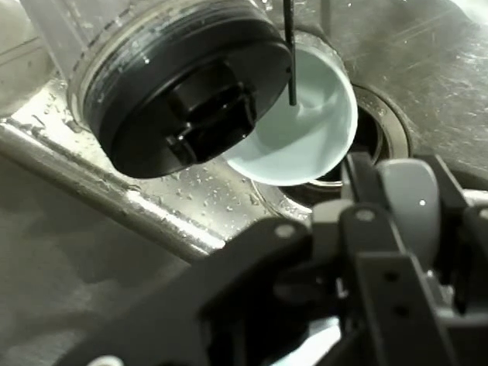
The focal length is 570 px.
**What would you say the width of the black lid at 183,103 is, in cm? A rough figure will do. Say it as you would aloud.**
nine centimetres

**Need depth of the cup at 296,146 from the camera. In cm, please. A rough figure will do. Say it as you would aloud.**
thirty-seven centimetres

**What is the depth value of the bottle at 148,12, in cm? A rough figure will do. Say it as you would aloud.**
twenty-three centimetres

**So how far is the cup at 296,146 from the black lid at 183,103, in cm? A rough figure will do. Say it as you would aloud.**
sixteen centimetres

